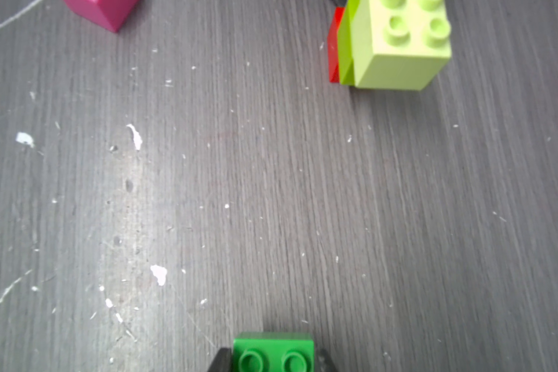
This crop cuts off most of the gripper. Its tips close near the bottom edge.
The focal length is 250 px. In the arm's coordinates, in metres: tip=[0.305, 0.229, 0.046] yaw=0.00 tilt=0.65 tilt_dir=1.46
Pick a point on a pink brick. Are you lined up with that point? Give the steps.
Pink brick: at (112, 13)
Spot straight below the gripper: (283, 360)
Gap right in the picture ~ -0.100 m
Gap up in the picture ~ 0.172 m
Picture right, in the arm's axes = (cos(yaw), sin(yaw)) = (cos(0.00), sin(0.00)) = (1.000, 0.000)
Picture up, in the arm's axes = (-sin(yaw), cos(yaw)) = (0.000, 1.000)
Move = gap right * picture right + gap up * picture up = -0.100 * (1.000, 0.000) + 0.172 * (0.000, 1.000) = (-0.100, 0.172) m
Target = tip + move = (0.305, 0.229) + (-0.100, 0.172) = (0.205, 0.401) m
Length of the move = sqrt((-0.100)**2 + 0.172**2) = 0.199 m
Lined up (within 0.02 m)? 0.199 >= 0.02, so no
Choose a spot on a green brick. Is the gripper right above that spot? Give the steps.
Green brick: at (273, 358)
Spot straight below the gripper: (283, 360)
Gap right in the picture ~ -0.004 m
Gap up in the picture ~ 0.002 m
Picture right, in the arm's axes = (cos(yaw), sin(yaw)) = (cos(0.00), sin(0.00)) = (1.000, 0.000)
Picture up, in the arm's axes = (-sin(yaw), cos(yaw)) = (0.000, 1.000)
Move = gap right * picture right + gap up * picture up = -0.004 * (1.000, 0.000) + 0.002 * (0.000, 1.000) = (-0.004, 0.002) m
Target = tip + move = (0.305, 0.229) + (-0.004, 0.002) = (0.301, 0.231) m
Length of the move = sqrt((-0.004)**2 + 0.002**2) = 0.004 m
Lined up (within 0.02 m)? 0.004 < 0.02, so yes
